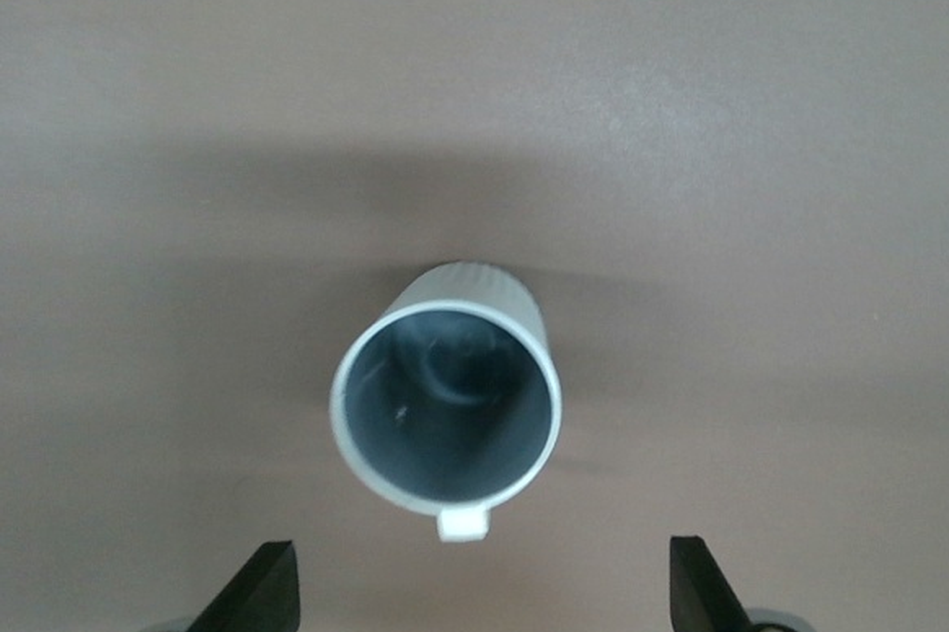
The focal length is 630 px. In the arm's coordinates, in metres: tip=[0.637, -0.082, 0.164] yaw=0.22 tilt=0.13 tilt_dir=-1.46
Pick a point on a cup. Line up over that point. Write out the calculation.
Cup: at (447, 390)
Going straight down, the gripper lands at: (505, 361)
Error right in the picture ≈ -0.030 m
Error up in the picture ≈ -0.016 m
Picture right, in the arm's axes = (cos(yaw), sin(yaw)) = (cos(0.22), sin(0.22)) = (0.976, 0.218)
Picture up, in the arm's axes = (-sin(yaw), cos(yaw)) = (-0.218, 0.976)
Move = error right × picture right + error up × picture up = -0.030 × (0.976, 0.218) + (-0.016) × (-0.218, 0.976) = (-0.026, -0.022) m
Goal = tip + move = (0.637, -0.082) + (-0.026, -0.022) = (0.611, -0.104) m
Length of the move = √((-0.026)² + (-0.022)²) = 0.034 m
Lined up before moving (within 0.02 m)? 0.034 ≥ 0.02, so no
